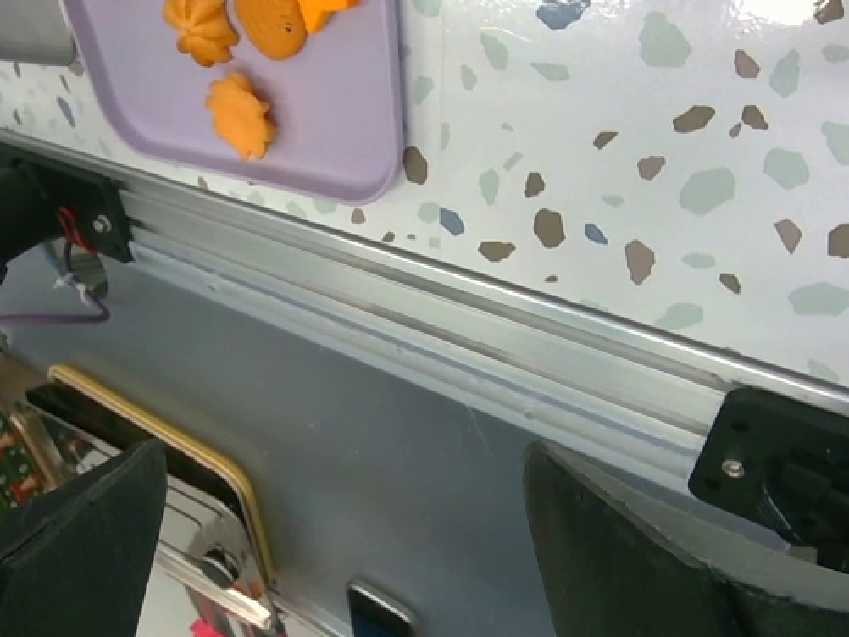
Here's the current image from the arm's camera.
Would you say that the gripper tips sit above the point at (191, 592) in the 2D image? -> Yes.
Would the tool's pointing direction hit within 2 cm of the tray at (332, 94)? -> No
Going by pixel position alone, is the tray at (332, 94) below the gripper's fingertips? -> No.
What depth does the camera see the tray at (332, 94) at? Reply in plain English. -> The distance between the lens and the tray at (332, 94) is 31.7 cm.
